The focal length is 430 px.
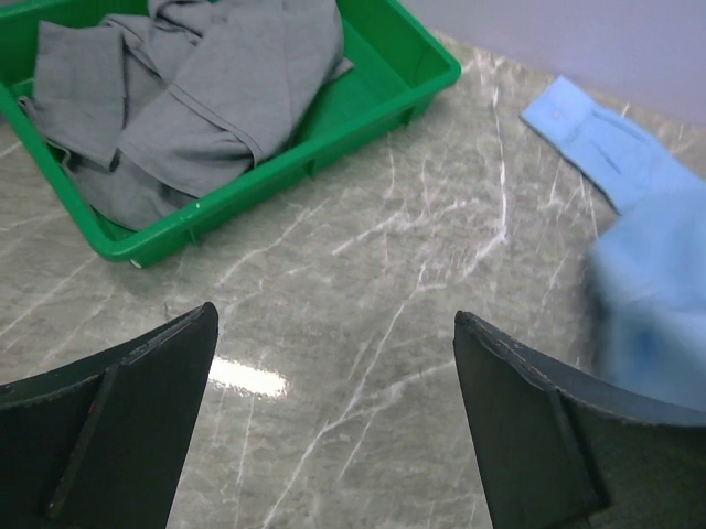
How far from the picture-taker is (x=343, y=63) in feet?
1.554

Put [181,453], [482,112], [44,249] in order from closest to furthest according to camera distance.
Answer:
[181,453]
[44,249]
[482,112]

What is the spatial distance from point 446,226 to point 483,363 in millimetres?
322

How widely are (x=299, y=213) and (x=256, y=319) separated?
0.107 m

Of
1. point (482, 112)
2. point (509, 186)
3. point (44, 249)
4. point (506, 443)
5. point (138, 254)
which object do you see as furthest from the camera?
point (482, 112)

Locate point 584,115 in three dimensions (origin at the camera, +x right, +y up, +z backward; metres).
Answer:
(0.287, 0.188, -0.527)

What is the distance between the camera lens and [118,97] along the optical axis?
364 millimetres

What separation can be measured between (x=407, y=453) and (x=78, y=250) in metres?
0.309

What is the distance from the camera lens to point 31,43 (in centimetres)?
37.0

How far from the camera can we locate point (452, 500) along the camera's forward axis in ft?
1.083

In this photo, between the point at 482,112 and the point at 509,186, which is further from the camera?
the point at 482,112

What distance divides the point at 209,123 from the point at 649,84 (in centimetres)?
53.8

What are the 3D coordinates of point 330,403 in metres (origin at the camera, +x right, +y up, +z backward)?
(-0.017, -0.108, -0.340)

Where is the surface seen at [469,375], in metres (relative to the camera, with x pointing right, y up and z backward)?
(0.036, -0.033, -0.131)

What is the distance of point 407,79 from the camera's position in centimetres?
47.8

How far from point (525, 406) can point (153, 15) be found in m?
0.444

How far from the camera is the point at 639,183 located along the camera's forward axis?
1.652 ft

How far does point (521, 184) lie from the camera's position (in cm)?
46.8

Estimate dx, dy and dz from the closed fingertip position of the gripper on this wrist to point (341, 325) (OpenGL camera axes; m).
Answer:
(-0.003, -0.032, -0.217)

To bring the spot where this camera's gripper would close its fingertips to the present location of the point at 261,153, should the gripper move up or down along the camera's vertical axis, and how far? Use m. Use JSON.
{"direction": "up", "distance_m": 0.108}

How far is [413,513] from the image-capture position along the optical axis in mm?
322

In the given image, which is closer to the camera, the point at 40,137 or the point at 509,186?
the point at 40,137

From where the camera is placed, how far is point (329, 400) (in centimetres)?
34.1

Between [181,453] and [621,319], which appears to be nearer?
[181,453]

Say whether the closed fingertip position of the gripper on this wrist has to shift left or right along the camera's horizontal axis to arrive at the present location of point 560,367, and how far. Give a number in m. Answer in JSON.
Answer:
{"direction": "right", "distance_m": 0.052}

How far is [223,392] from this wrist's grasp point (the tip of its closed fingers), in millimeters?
215

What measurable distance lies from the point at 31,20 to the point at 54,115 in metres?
0.081
